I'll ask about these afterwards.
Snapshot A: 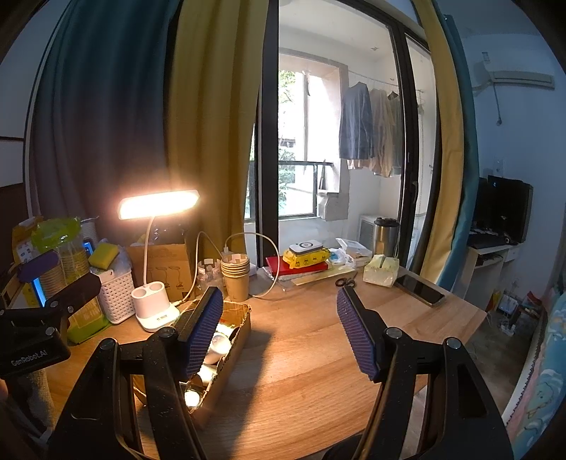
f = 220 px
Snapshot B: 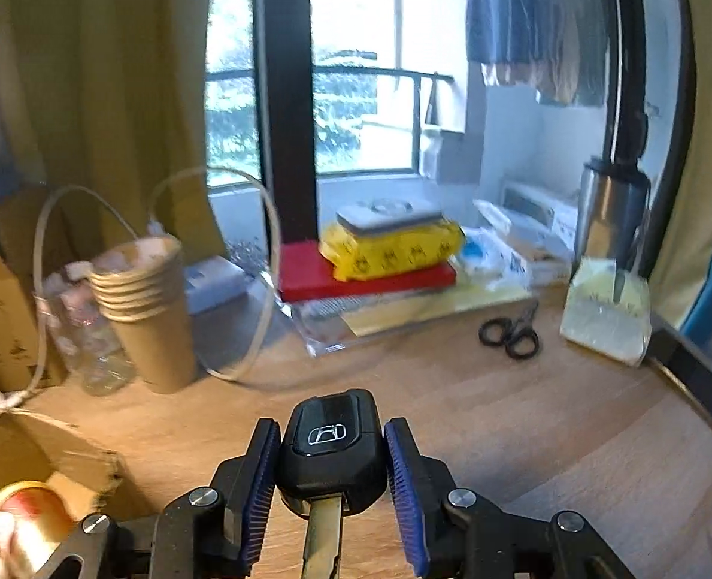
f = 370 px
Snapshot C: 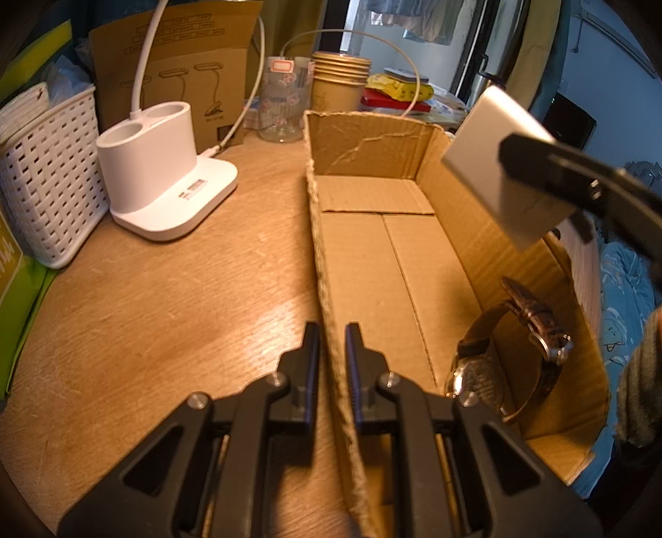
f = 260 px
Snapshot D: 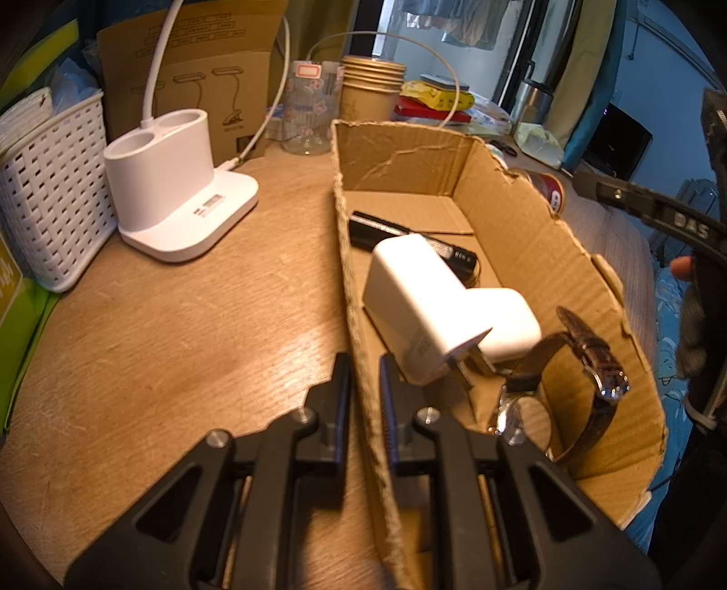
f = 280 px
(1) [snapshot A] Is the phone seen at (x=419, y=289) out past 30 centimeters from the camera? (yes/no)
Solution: yes
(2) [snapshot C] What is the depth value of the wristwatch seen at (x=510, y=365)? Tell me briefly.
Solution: Close to 12 centimeters.
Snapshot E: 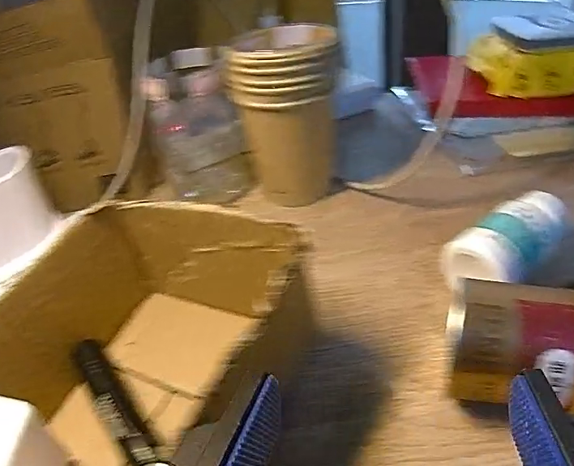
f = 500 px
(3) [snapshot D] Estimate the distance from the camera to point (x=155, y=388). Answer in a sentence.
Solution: Its depth is about 10 centimeters.
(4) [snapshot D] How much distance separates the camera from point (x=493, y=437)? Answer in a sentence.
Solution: The depth is 7 centimeters.
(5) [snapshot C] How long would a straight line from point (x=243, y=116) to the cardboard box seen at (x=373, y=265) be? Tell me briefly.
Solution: About 21 centimeters apart.
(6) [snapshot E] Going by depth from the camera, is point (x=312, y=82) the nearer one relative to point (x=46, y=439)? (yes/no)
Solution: no
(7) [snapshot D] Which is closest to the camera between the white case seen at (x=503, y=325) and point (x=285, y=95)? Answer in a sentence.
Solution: It looks like the white case seen at (x=503, y=325) is nearer.
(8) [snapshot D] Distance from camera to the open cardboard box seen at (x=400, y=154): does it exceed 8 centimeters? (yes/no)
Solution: yes
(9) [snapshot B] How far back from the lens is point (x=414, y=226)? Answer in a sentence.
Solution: It's 35 centimeters away.
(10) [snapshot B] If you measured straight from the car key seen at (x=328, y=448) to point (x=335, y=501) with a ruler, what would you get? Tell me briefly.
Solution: 2 centimeters
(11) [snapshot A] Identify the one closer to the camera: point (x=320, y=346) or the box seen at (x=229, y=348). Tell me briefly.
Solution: Going with the box seen at (x=229, y=348).
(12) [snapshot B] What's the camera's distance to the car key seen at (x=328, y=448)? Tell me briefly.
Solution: Estimated at 11 centimeters.
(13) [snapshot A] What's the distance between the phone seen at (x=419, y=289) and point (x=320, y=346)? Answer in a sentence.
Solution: It comes to 36 centimeters.
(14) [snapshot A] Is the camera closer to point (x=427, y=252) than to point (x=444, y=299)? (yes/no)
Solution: no
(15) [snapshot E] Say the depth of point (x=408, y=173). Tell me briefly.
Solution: About 36 centimeters from the camera.
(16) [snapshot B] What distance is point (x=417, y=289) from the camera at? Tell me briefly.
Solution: 37 centimeters or so.
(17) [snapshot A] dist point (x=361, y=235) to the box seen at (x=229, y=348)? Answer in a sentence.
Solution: It comes to 256 centimeters.
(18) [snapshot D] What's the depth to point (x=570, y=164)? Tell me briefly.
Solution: Close to 82 centimeters.
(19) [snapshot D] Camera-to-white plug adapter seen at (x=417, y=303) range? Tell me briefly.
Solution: Around 10 centimeters.
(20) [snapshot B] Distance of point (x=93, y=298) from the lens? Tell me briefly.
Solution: Close to 23 centimeters.
